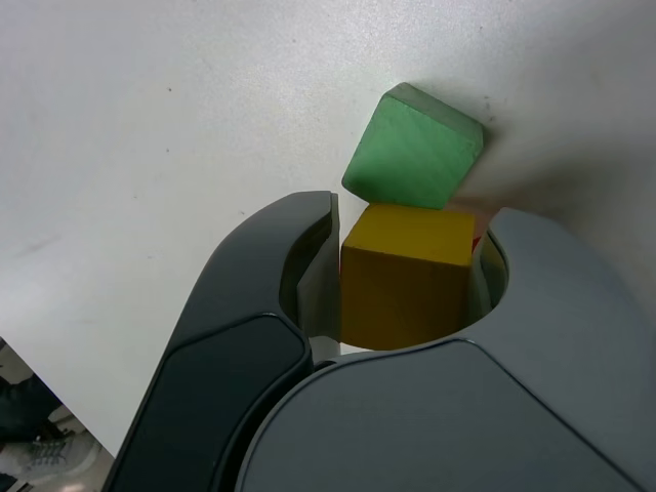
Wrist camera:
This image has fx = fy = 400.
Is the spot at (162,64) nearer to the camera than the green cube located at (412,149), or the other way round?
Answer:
the green cube located at (412,149)
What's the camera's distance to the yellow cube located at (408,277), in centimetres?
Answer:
11.6 centimetres
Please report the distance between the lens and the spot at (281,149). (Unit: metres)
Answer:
0.203 metres
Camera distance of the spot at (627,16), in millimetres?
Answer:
139 millimetres
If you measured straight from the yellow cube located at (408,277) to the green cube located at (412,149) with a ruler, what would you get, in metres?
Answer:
0.053 metres
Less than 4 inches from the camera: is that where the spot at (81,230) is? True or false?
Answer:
false
